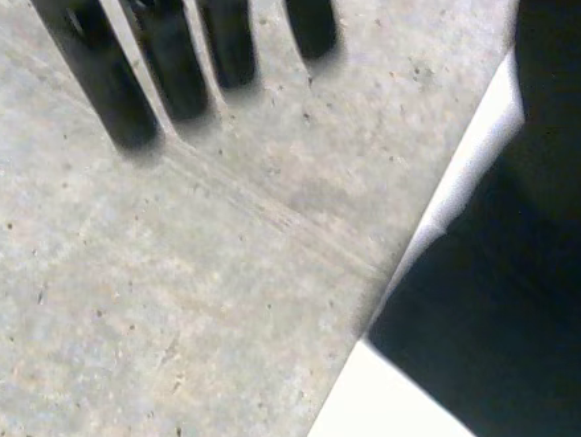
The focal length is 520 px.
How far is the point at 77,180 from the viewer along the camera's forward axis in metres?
0.47

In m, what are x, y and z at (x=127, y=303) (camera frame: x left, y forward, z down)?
(0.141, 0.458, 0.074)

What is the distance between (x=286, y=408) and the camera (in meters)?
0.46

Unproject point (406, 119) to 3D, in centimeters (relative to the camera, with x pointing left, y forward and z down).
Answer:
(-12.1, 53.5, -10.3)

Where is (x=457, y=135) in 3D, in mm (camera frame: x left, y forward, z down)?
(-176, 541, -87)

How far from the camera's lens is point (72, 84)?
1.595 ft

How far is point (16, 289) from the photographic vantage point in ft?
1.46

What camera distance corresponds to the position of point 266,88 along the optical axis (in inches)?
20.28

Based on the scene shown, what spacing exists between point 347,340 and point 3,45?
41.9 centimetres

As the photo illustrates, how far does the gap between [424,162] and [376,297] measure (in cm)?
14.8

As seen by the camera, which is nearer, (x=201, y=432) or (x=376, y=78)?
(x=201, y=432)

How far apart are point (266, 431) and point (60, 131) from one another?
1.067ft

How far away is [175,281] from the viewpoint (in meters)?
0.47

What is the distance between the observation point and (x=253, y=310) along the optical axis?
47.5 centimetres

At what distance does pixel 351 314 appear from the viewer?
0.49 m

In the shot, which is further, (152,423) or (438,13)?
(438,13)

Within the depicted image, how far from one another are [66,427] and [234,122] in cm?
30.3

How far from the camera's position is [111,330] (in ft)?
1.48

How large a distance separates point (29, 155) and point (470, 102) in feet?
1.45

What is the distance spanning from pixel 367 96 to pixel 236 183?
16.5cm

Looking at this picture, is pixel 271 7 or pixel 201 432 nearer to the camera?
pixel 201 432
